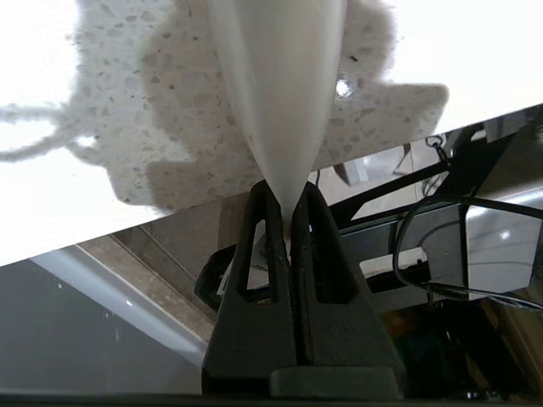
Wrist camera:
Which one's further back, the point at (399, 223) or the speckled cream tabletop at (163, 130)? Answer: The point at (399, 223).
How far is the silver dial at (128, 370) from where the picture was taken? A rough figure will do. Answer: This image doesn't seem to have a silver dial in it.
